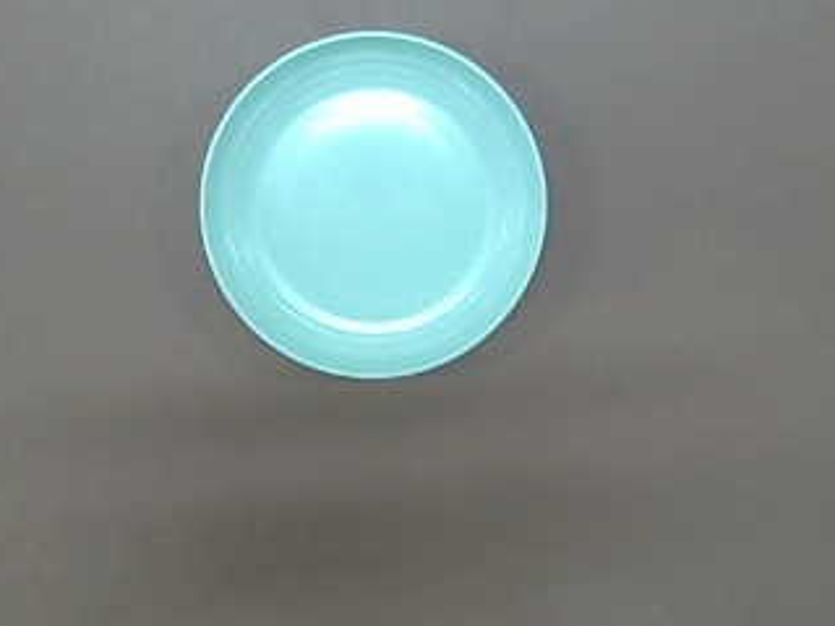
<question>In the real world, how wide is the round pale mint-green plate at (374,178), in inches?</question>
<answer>7.7 inches</answer>
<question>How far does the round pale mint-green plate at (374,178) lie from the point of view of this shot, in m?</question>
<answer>0.594 metres</answer>
